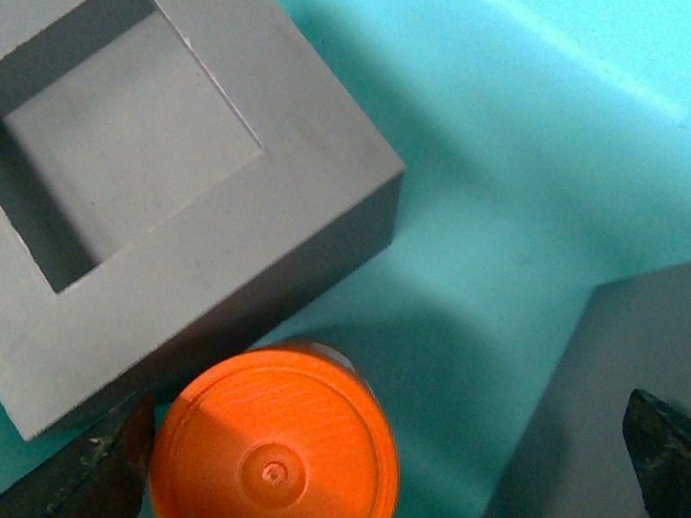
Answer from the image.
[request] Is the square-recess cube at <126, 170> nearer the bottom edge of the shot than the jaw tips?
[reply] Nope
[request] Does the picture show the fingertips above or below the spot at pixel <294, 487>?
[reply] Above
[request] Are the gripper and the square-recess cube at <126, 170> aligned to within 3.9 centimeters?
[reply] Nope
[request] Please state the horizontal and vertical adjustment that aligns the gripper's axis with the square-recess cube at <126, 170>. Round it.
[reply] Left by 2 inches, then up by 1 inch
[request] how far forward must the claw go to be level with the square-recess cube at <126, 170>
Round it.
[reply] 2 inches
